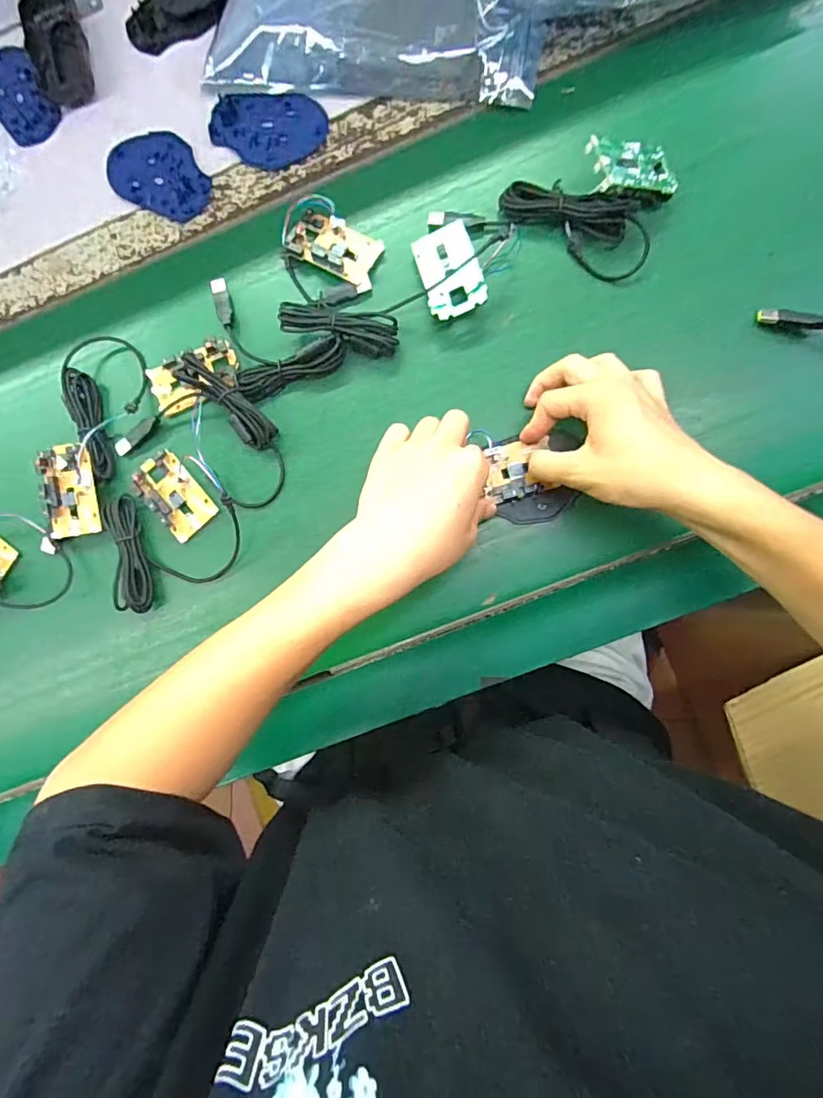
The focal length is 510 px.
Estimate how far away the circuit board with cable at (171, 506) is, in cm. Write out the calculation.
Edges: (157, 454), (156, 605)
Actual size ≈ 12.8 cm
Size in pixels = √((157 − 156)² + (605 − 454)²) = 151 px
Depth = focal length × actual size ÷ size in pixels = 510 × 12.8 ÷ 151 = 43.2 cm
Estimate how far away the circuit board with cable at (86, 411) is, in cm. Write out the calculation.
Edges: (115, 336), (60, 541)
Actual size ≈ 18.5 cm
Size in pixels = √((115 − 60)² + (541 − 336)²) = 212 px
Depth = focal length × actual size ÷ size in pixels = 510 × 18.5 ÷ 212 = 44.5 cm
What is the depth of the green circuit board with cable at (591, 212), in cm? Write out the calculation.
Edges: (512, 182), (643, 264)
Actual size ≈ 12.3 cm
Size in pixels = √((643 − 512)² + (264 − 182)²) = 155 px
Depth = focal length × actual size ÷ size in pixels = 510 × 12.3 ÷ 155 = 40.5 cm
